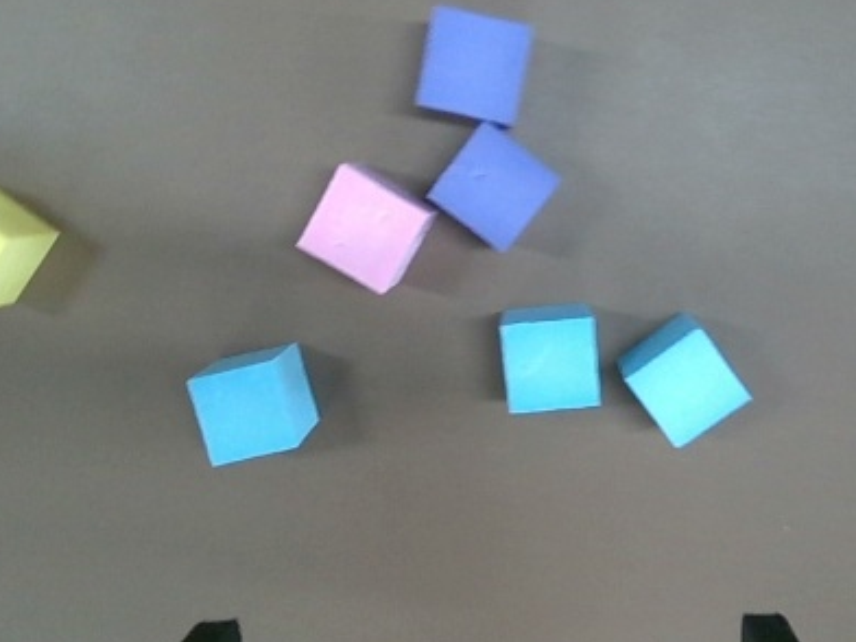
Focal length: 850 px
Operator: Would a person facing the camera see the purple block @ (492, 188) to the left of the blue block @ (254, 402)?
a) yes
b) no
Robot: a
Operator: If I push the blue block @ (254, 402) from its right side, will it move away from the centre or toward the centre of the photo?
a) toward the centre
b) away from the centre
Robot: b
